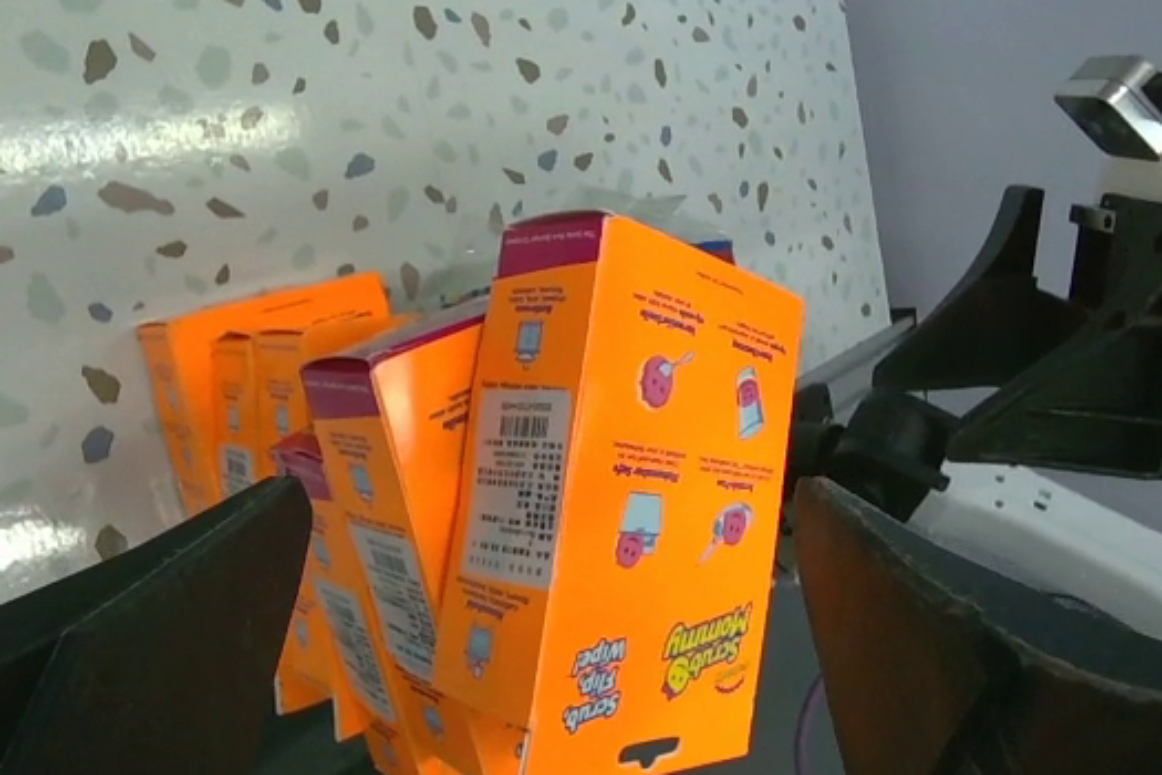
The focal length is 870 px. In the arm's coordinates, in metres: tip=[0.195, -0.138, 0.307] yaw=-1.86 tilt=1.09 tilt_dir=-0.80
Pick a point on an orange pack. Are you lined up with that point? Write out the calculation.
Orange pack: at (607, 590)
Going straight down, the gripper lands at: (86, 418)
Error right in the picture: about 0.064 m
Error up in the picture: about -0.037 m
Picture right, in the arm's axes = (cos(yaw), sin(yaw)) = (cos(-1.86), sin(-1.86)) = (-0.285, -0.958)
Picture up, in the arm's axes = (-sin(yaw), cos(yaw)) = (0.958, -0.285)
Move = error right * picture right + error up * picture up = 0.064 * (-0.285, -0.958) + (-0.037) * (0.958, -0.285) = (-0.054, -0.051) m
Goal = tip + move = (0.195, -0.138) + (-0.054, -0.051) = (0.141, -0.189) m
Distance to move = sqrt((-0.054)^2 + (-0.051)^2) = 0.074 m
Lined up (within 0.02 m)? 0.074 >= 0.02, so no
